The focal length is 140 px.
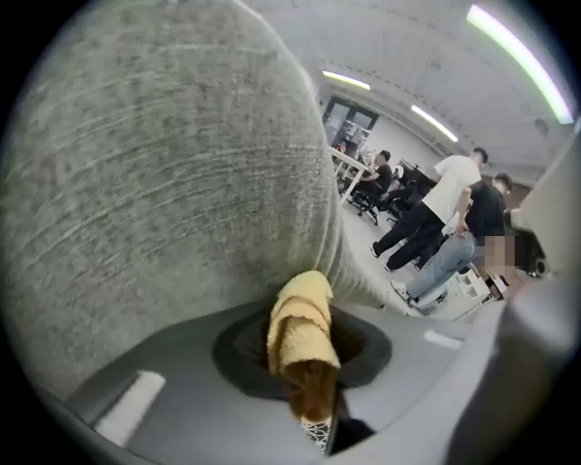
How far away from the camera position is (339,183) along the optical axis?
2786 mm

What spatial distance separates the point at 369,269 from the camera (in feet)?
4.295

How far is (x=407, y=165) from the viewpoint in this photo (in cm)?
344.0

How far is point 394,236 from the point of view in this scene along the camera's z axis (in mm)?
1420

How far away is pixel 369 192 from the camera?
2.232 meters

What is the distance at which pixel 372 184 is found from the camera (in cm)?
213.5

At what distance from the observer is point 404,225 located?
4.354 ft

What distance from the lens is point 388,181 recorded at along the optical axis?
207.2cm

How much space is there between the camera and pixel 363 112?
3541 mm
